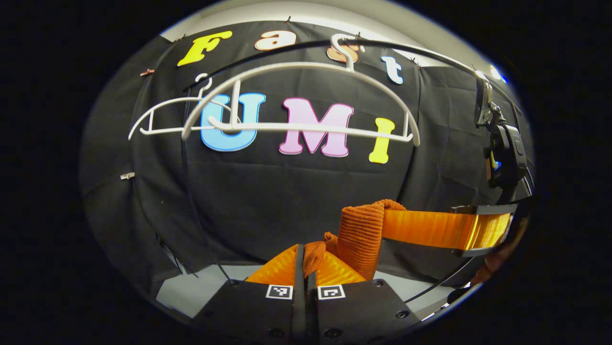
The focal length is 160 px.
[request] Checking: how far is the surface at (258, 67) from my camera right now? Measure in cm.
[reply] 55.9 cm
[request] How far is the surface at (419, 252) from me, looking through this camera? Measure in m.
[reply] 0.812 m
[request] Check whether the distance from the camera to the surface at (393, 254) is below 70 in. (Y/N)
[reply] Y
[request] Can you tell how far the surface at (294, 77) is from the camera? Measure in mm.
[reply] 617 mm
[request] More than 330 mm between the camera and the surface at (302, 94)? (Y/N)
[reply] Y
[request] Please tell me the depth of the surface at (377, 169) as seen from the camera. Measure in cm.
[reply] 81.9 cm
